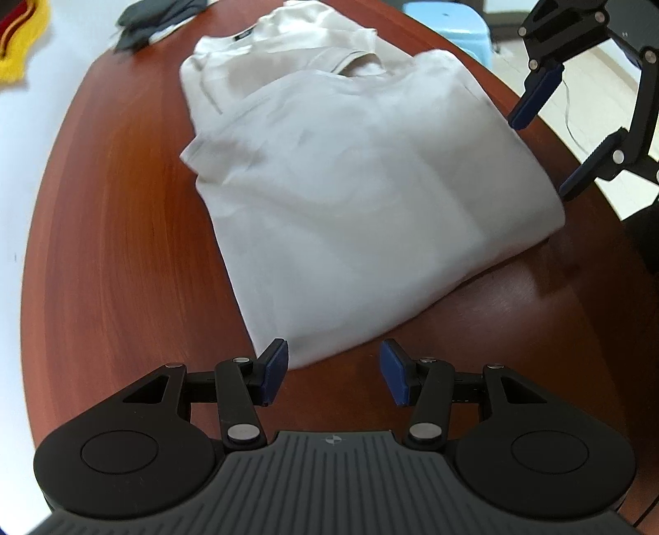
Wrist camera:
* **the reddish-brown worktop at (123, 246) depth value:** 254 millimeters
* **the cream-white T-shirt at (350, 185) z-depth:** 196 millimeters
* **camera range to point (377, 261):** 181 millimeters
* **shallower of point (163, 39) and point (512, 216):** point (512, 216)
